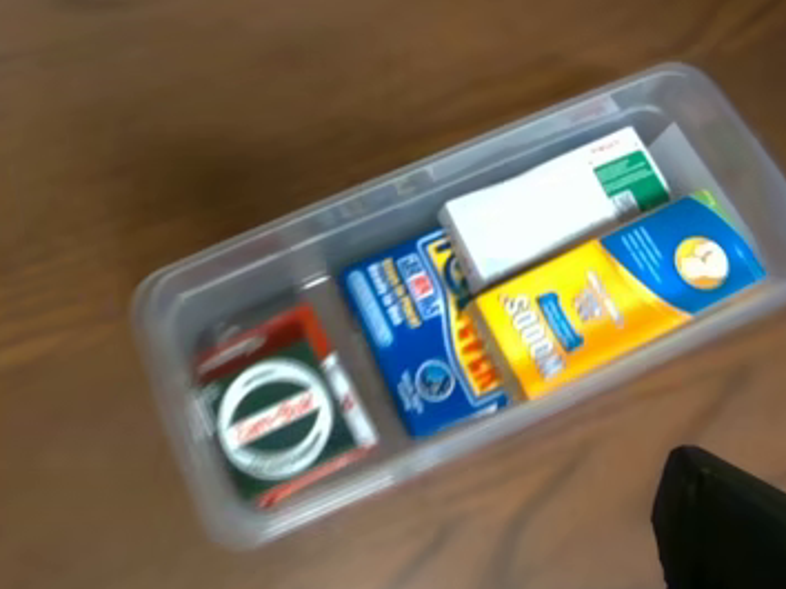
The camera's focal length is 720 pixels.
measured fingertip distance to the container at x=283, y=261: 11.6 inches.
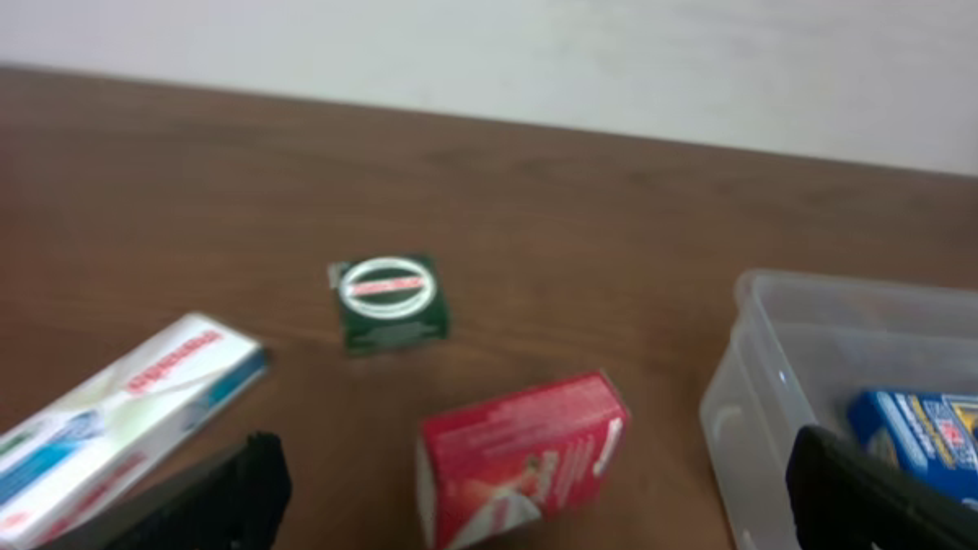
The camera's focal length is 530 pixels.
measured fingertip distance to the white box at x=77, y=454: 9.4 inches.
